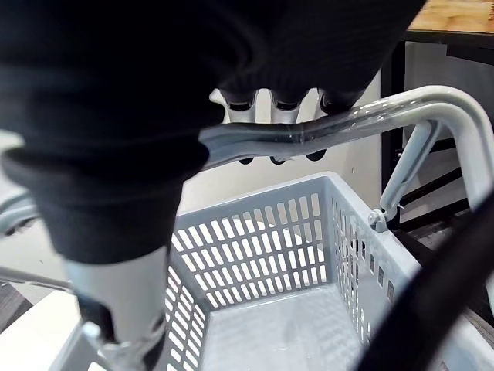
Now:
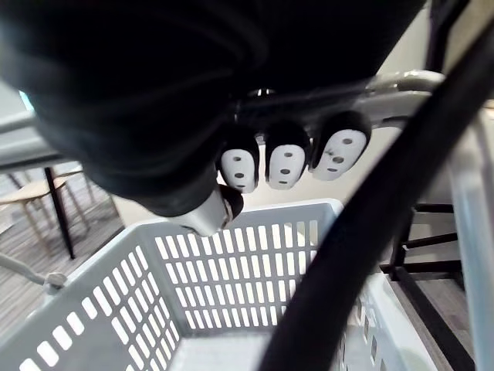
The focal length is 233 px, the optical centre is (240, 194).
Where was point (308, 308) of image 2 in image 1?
on the gripper
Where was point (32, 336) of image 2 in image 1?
out of view
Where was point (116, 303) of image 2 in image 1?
out of view
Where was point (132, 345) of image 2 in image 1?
out of view
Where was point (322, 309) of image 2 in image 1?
on the gripper
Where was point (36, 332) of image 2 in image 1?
out of view
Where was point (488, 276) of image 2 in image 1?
out of view
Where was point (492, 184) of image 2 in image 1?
out of view
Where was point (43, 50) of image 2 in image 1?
on the gripper
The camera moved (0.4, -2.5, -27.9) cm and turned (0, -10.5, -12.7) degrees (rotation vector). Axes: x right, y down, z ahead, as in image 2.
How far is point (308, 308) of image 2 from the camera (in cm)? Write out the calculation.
Match in image 1: it moves with the camera, so can't triangulate
Depth by eye ≈ 4.8 cm
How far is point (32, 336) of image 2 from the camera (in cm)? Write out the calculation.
Match in image 1: out of view, so can't triangulate
Depth by eye ≈ 17.6 cm
